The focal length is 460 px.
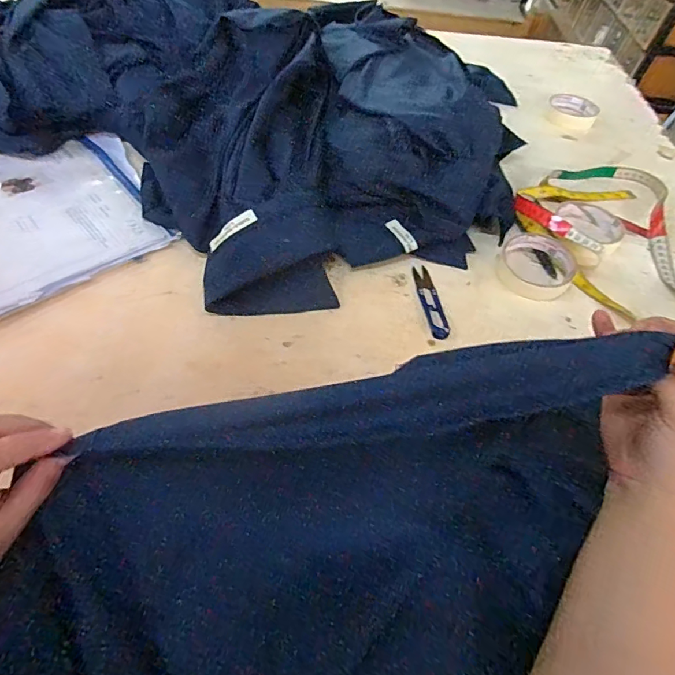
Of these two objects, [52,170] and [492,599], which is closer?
[492,599]

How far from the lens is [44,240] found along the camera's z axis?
0.49m

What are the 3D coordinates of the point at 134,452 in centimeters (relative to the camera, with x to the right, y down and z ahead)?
(-14.9, 8.1, 33.2)

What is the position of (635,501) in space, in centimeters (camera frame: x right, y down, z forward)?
(17.9, 9.6, 31.1)

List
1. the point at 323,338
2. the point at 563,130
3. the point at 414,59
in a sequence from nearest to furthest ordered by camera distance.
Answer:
1. the point at 323,338
2. the point at 414,59
3. the point at 563,130

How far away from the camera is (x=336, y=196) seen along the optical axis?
1.803 ft

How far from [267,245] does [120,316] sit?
0.17 metres

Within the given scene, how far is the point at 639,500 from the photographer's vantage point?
309 millimetres

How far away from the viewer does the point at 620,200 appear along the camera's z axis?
2.260ft

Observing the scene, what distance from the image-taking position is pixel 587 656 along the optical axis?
0.992 feet

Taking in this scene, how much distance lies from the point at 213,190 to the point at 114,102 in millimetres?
288

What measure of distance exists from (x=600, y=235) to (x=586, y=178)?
0.14m

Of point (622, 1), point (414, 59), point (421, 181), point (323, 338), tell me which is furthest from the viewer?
point (622, 1)

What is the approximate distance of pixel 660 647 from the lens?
29.1 centimetres

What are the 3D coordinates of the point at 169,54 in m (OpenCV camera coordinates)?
(-0.264, -0.449, 0.649)

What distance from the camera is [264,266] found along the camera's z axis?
0.49 m

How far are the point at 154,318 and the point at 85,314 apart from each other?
0.07 metres

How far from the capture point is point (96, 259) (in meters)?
0.50

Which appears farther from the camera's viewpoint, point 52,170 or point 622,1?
point 622,1

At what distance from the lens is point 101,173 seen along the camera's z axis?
57.8cm

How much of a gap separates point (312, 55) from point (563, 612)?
0.68m

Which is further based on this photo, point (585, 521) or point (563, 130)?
point (563, 130)

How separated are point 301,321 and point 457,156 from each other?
0.941 feet
